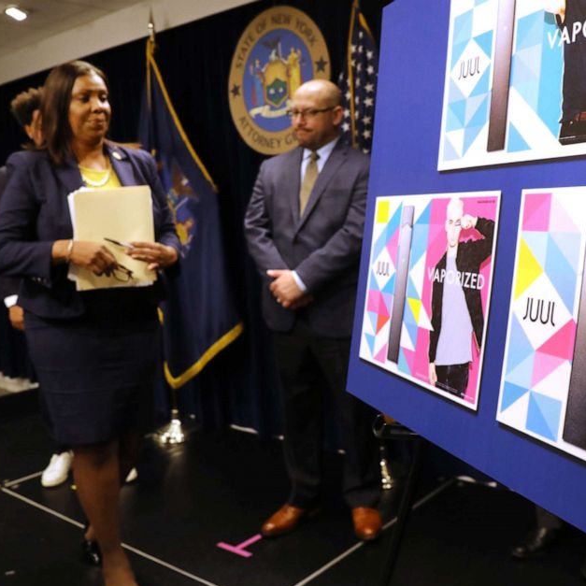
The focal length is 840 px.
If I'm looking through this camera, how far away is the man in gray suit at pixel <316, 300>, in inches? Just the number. 115.7
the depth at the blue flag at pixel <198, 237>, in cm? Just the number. 403.2
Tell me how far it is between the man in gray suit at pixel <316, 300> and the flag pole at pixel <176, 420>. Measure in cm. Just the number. 154.3
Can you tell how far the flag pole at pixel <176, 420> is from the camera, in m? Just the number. 4.126
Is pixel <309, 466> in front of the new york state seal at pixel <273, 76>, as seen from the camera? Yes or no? yes
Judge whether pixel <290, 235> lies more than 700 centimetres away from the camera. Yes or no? no
